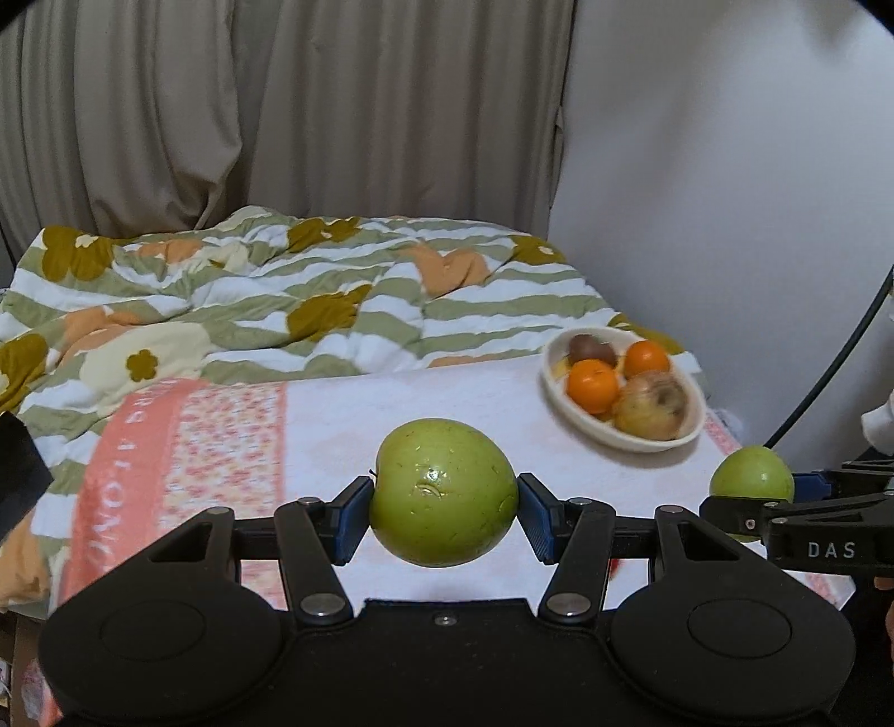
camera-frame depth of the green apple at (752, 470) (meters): 0.166
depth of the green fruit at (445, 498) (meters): 0.124
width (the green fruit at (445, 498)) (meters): 0.047
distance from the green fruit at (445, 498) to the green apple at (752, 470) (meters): 0.160
